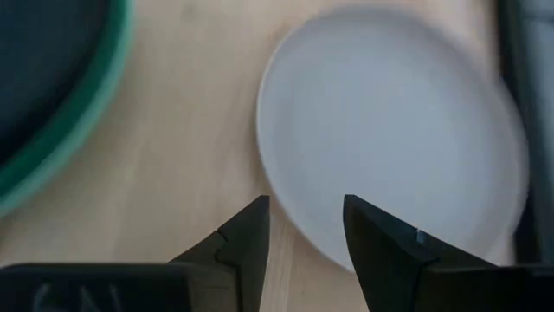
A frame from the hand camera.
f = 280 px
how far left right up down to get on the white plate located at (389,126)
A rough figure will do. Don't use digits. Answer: Right: seven centimetres, then up: zero centimetres.
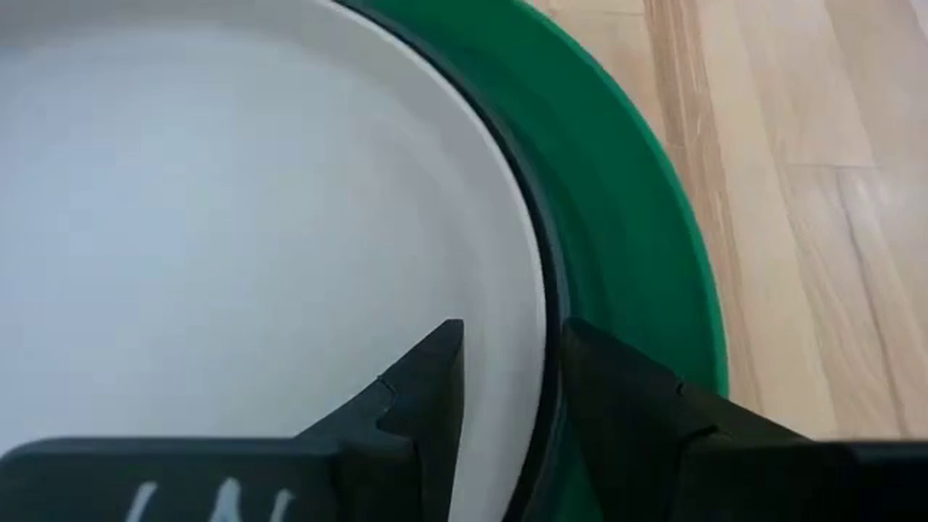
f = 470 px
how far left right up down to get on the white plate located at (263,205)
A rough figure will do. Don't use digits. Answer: Left: seven centimetres, then up: two centimetres.
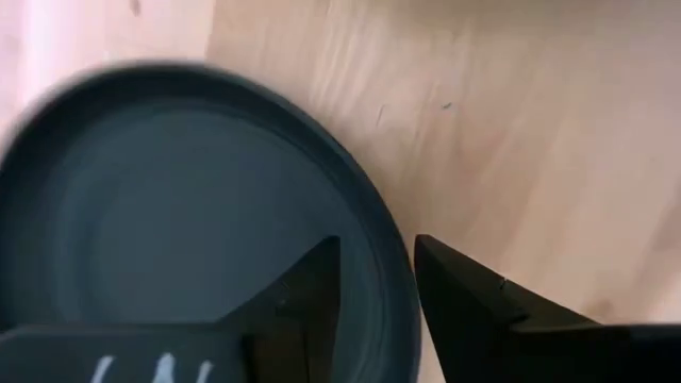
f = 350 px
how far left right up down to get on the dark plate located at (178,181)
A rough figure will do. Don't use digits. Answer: Left: eight centimetres, then up: one centimetre.
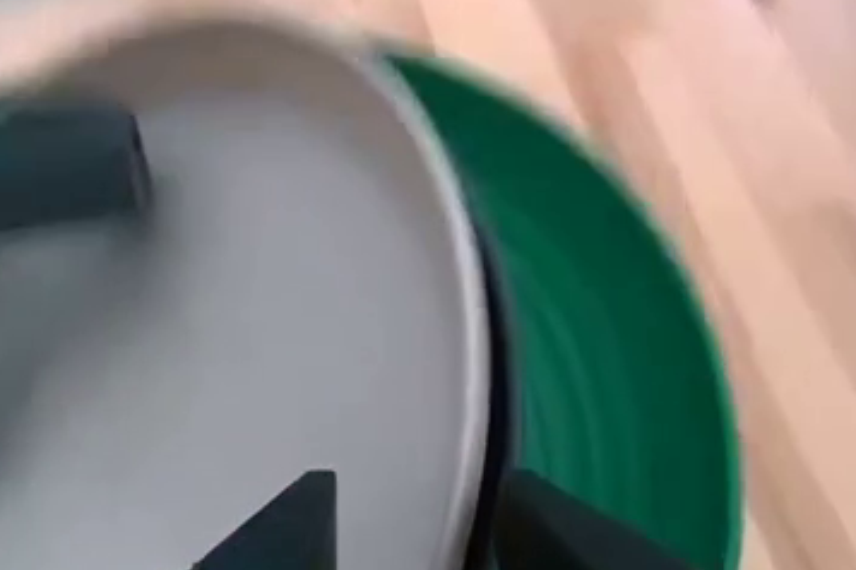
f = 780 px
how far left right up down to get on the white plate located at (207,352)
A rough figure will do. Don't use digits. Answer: Left: four centimetres, then up: zero centimetres.
